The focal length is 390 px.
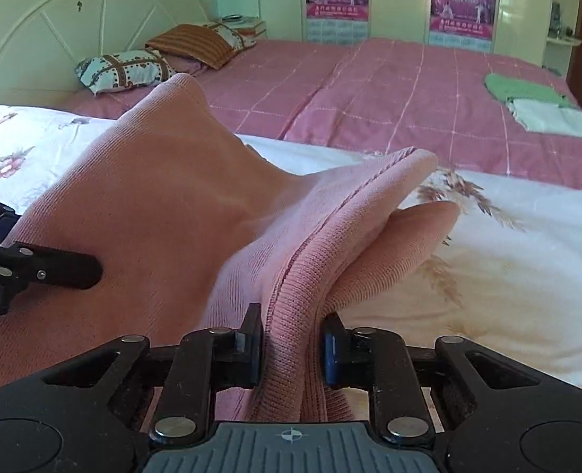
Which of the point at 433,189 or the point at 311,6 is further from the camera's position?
the point at 311,6

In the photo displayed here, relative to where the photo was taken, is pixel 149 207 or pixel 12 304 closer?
pixel 12 304

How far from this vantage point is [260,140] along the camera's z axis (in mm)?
421

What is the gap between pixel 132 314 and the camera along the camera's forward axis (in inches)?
7.36

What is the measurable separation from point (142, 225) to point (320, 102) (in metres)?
0.956

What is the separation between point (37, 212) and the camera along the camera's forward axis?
0.595 feet

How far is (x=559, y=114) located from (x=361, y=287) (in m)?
1.237

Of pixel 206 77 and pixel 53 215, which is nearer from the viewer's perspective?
pixel 53 215

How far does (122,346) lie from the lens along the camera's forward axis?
86 mm

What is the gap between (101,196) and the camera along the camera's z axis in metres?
0.215

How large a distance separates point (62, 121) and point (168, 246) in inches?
16.88

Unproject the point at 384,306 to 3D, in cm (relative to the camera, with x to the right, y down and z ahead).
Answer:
(6.0, 4.5, 24.8)

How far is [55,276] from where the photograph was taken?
172 millimetres

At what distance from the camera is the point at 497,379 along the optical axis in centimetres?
7.6

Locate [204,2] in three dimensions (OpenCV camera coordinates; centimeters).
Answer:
(-52.6, -140.9, 206.5)

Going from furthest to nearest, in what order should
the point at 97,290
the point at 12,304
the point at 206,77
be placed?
1. the point at 206,77
2. the point at 97,290
3. the point at 12,304

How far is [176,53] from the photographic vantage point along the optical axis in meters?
1.537

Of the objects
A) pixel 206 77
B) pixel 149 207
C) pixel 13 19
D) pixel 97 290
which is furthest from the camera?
pixel 206 77

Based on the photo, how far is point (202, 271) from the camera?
0.235 meters

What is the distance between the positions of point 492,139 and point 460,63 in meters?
0.655

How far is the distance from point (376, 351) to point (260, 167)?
0.670ft

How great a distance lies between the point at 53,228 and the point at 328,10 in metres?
2.311

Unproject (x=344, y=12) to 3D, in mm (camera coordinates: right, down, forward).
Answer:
(308, -1293, 2029)
